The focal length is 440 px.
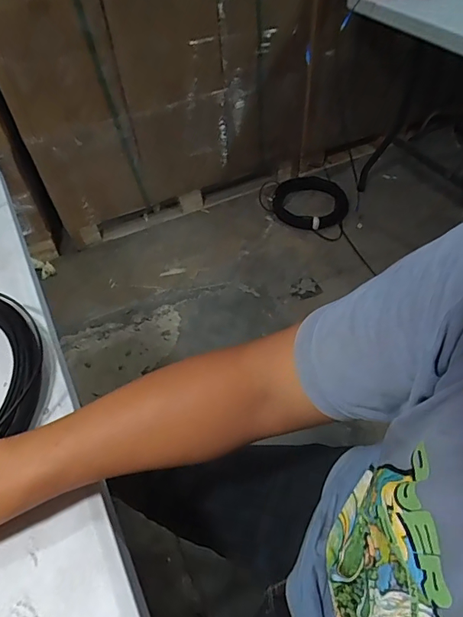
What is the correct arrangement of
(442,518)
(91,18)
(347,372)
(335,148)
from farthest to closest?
(335,148)
(91,18)
(347,372)
(442,518)

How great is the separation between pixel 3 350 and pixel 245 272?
1.130 metres

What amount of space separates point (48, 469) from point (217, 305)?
1.167 m

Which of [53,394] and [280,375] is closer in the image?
[280,375]

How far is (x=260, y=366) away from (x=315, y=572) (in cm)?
21.1

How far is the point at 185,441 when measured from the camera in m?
0.369

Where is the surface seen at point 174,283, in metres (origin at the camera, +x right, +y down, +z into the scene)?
(-0.203, -0.089, 1.580)

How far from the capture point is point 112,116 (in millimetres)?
1384

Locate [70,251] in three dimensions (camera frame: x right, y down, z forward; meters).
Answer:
(-0.627, -0.222, 1.724)

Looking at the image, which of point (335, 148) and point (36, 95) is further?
point (335, 148)

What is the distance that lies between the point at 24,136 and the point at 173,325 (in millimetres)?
741

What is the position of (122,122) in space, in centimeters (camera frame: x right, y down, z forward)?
(-35.2, -60.1, 142.9)

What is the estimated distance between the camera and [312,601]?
40.3 centimetres

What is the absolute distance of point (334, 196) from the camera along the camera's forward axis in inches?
69.65

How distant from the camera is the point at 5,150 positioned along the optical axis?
135.6cm

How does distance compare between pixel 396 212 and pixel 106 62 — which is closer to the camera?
pixel 106 62

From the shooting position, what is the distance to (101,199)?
1.614 metres

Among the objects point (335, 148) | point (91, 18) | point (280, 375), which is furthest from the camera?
point (335, 148)

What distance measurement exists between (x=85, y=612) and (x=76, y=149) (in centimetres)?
137.1

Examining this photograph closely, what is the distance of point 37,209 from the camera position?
1.543 metres

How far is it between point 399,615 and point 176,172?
5.245 feet

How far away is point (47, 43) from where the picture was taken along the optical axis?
3.891 feet

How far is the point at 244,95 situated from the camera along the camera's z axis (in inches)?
61.70
